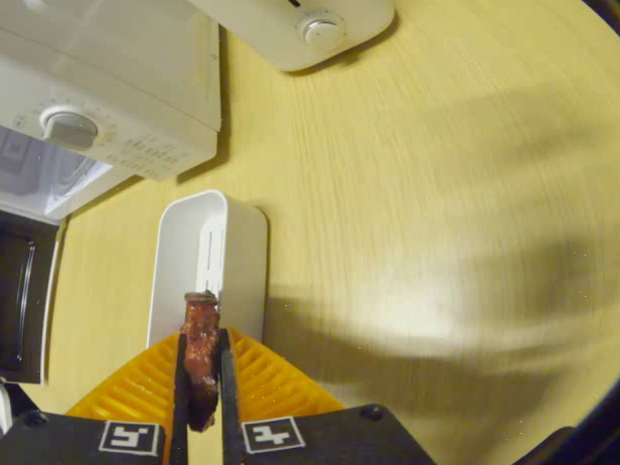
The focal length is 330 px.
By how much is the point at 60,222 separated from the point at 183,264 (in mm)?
376

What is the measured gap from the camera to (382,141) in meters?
0.22

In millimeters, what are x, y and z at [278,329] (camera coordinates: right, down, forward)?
(-18, 77, 217)

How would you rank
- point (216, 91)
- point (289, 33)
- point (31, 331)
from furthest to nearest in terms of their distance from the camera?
point (31, 331) → point (216, 91) → point (289, 33)

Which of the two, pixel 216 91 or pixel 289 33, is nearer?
pixel 289 33

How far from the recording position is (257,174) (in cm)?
26.6

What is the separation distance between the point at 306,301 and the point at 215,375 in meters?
0.12

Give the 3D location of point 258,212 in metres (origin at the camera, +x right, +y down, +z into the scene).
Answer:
(-0.037, -0.016, 0.225)

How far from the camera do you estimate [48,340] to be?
0.39m

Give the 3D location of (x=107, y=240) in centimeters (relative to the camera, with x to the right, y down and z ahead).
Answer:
(-26.1, 1.5, 35.8)

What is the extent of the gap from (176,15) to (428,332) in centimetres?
37.8

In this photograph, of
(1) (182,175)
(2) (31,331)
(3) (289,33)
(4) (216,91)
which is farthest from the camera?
(2) (31,331)

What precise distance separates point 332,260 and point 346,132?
107 mm

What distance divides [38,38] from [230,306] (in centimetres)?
23.2

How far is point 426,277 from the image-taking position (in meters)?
0.18

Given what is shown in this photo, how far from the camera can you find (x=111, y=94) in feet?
0.54

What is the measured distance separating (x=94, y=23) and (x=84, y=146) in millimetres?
113

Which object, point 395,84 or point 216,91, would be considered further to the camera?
point 216,91

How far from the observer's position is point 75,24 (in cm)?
13.3

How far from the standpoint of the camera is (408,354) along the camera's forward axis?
0.571ft

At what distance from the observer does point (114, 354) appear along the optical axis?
0.963ft

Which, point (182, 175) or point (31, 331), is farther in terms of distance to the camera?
point (31, 331)

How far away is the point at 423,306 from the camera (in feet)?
0.59
